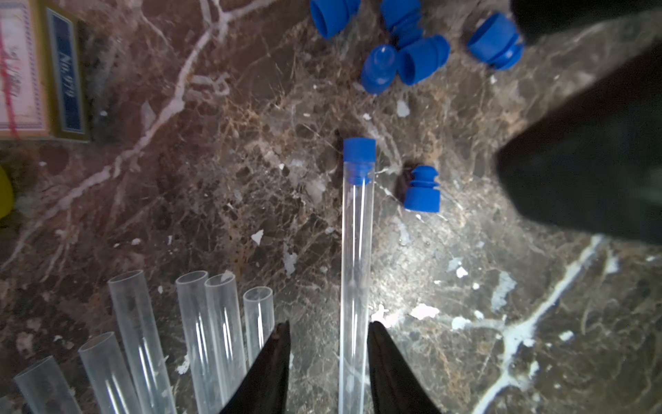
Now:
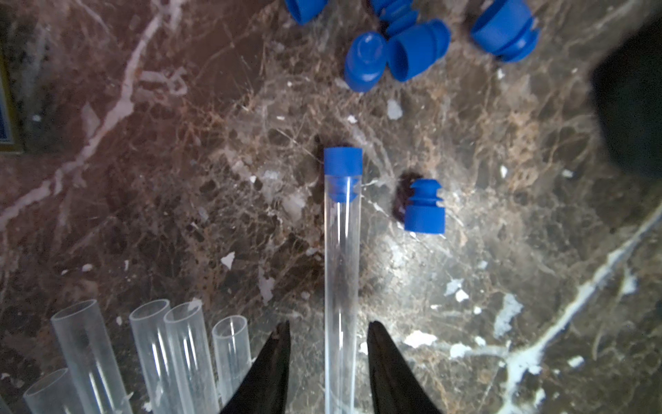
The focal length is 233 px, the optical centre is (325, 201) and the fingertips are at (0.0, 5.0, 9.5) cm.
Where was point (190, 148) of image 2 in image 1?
[229, 139]
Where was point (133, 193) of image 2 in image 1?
[179, 177]
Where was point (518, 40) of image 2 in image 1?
[506, 51]
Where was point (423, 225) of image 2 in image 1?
[420, 203]
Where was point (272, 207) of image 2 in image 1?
[297, 191]
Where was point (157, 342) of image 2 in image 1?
[195, 309]
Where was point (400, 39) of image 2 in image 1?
[408, 50]
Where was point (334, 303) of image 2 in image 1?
[348, 277]
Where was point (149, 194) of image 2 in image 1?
[193, 178]
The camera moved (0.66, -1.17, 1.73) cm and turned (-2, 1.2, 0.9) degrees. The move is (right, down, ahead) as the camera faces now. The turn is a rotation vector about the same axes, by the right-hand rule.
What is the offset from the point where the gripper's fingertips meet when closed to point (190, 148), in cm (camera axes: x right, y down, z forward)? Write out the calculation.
Match in image 1: (229, 139)
Lens distortion: small
Without the rotation = (229, 139) rotated by (2, -1.2, -0.9) degrees = (221, 131)
Parallax in x = 221 - 190 = 31 px
Pixels from centre = 221 - 325 = -104 px
Depth = (focal length × move right - pixels from centre × move ahead) / parallax = (233 × 0.66 - (-104) × 1.73) / 31 = (153.78 - (-179.92)) / 31 = 333.7 / 31 = 10.8 cm
Right of the camera ≈ -6.3 cm
Down from the camera ≈ -2.3 cm
From the fingertips = (right, down, depth) - fingertips = (-6.3, -2.3, 10.8) - (0.0, 5.0, 9.5) = (-6.3, -7.3, 1.3) cm
Between the fingers? no
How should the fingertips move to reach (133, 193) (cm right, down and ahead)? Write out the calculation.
Match in image 1: (179, 177)
Lens distortion: small
Without the rotation = (179, 177) rotated by (2, -1.2, -0.9) degrees = (171, 171)
Parallax in x = 171 - 133 = 38 px
Pixels from centre = 171 - 325 = -154 px
Depth = (focal length × move right - pixels from centre × move ahead) / parallax = (233 × 0.66 - (-154) × 1.73) / 38 = (153.78 - (-266.42)) / 38 = 420.2 / 38 = 11.1 cm
Right of the camera = (x - centre x) × depth / focal length = (133 - 325) × 11.1 / 233 = -9.1 cm
Down from the camera = (y - centre y) × depth / focal length = (193 - 201) × 11.1 / 233 = -0.4 cm
From the fingertips = (right, down, depth) - fingertips = (-9.1, -0.4, 11.1) - (0.0, 5.0, 9.5) = (-9.1, -5.4, 1.6) cm
Between the fingers? no
